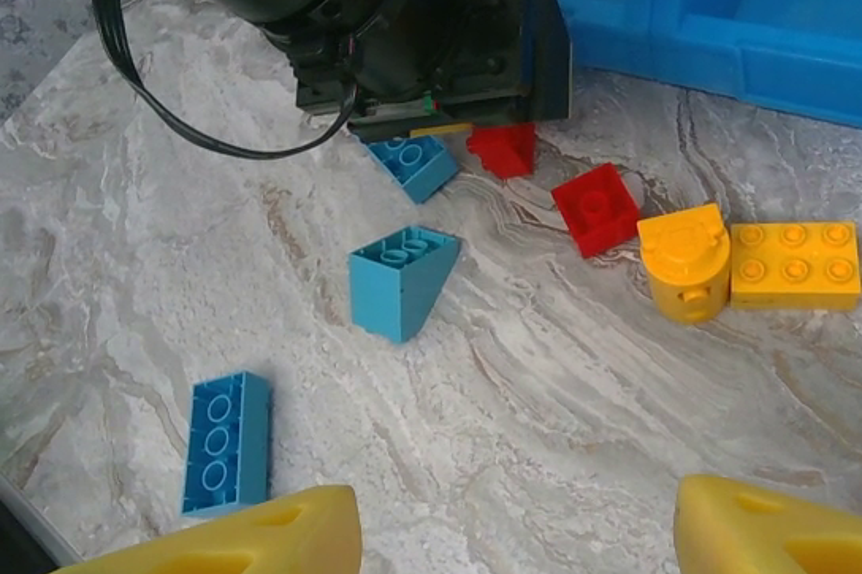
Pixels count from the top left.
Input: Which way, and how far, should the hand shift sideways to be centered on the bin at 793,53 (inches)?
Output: Right: 4.5 inches.
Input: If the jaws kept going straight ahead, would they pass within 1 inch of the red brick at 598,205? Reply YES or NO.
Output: NO.
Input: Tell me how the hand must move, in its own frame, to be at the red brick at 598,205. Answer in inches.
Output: Right: 1.6 inches, down: 0.9 inches, forward: 8.1 inches.
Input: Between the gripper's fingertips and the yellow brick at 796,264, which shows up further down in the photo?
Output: The gripper's fingertips.
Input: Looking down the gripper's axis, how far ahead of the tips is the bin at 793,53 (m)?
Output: ~0.193 metres.
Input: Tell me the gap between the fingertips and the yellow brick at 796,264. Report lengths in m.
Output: ~0.194 metres.
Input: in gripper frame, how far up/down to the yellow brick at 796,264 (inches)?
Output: Down: 1.1 inches.
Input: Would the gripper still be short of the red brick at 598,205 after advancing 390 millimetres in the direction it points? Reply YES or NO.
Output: NO.
